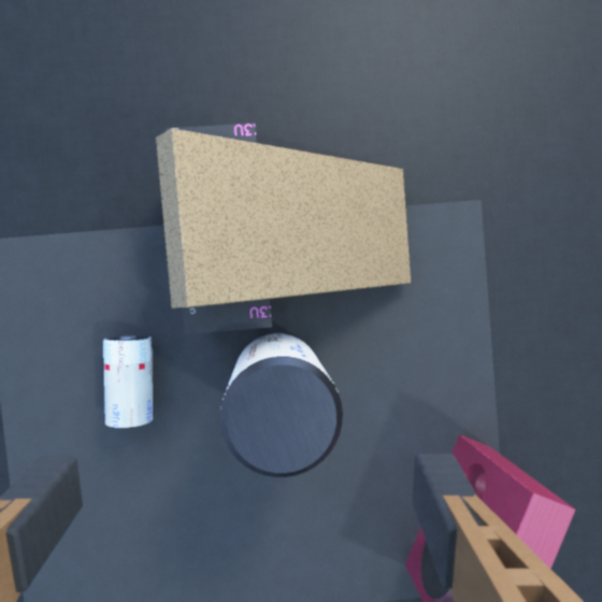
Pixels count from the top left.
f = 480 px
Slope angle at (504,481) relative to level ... 90°
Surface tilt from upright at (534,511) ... 90°
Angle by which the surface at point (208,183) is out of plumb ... 51°
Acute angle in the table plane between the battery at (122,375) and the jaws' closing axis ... 90°
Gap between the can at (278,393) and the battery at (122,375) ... 6.0 centimeters
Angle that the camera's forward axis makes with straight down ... 5°
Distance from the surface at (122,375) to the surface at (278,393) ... 14.0 centimeters
